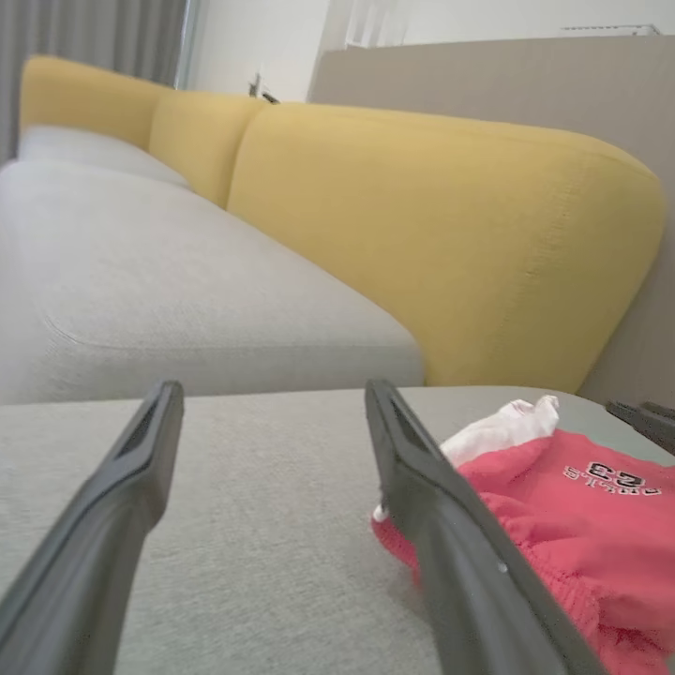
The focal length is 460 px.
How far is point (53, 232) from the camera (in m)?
0.678
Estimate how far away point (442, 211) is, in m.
0.744
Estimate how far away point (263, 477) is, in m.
0.256
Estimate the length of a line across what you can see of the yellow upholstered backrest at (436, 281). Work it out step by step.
True size ≈ 44.9 cm
Opposite edges: (426, 373), (456, 118)
Size in pixels = √((456 - 426)² + (373 - 118)²) = 257 px
